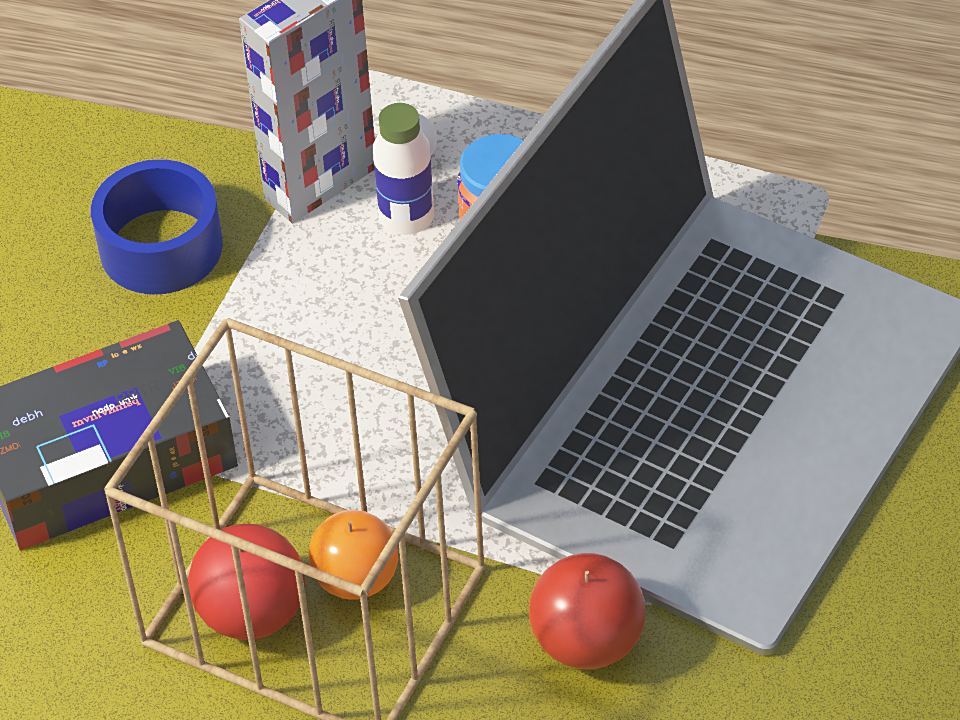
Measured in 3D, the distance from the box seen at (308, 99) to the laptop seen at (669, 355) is 33cm.
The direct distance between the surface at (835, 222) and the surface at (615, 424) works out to 110cm.
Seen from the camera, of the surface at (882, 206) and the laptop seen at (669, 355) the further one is the surface at (882, 206).
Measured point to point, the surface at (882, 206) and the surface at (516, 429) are 119cm apart.
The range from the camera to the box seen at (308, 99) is 197cm.
